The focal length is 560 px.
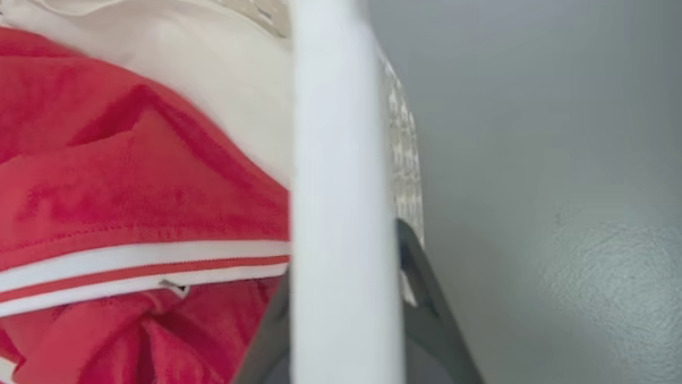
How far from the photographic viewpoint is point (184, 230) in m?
0.156

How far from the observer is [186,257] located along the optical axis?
0.154m

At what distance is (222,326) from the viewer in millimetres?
167

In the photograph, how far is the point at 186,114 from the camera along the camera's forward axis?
0.168 metres

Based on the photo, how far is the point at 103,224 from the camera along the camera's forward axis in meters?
0.148

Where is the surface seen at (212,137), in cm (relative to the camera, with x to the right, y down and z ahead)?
(-3.9, -1.6, 16.8)

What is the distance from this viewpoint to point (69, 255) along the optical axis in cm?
14.1

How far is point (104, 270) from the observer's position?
14.4 cm

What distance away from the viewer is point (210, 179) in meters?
0.166

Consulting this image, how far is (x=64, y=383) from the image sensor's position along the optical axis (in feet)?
0.499

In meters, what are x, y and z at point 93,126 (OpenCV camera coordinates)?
(-0.075, -0.020, 0.166)
